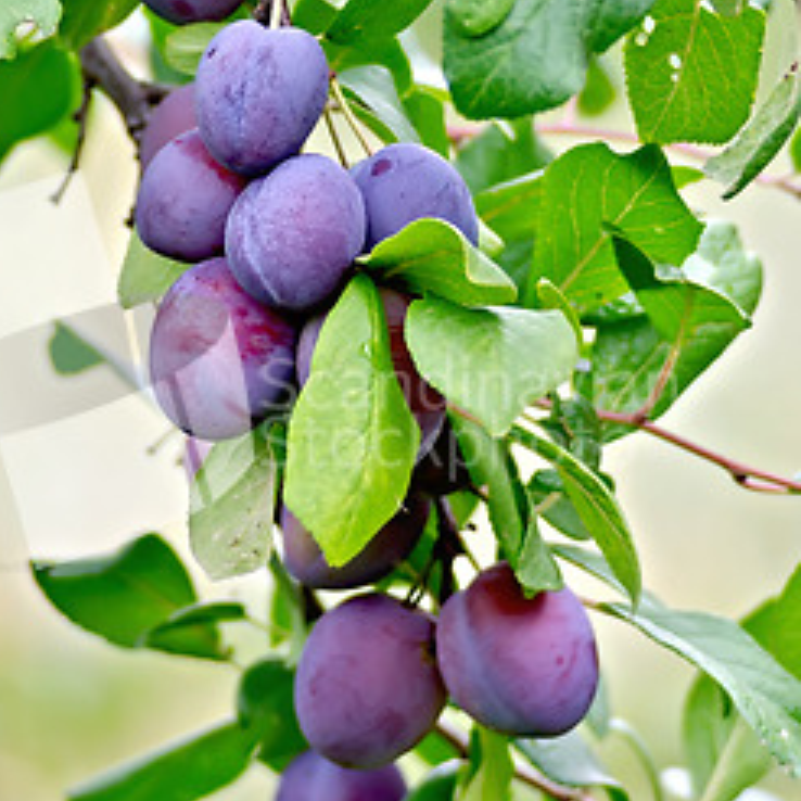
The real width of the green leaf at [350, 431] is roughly 27 mm.
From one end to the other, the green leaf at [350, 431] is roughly 61 mm.
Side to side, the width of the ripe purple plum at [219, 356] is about 34 mm.
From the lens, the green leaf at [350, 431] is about 592 mm away.
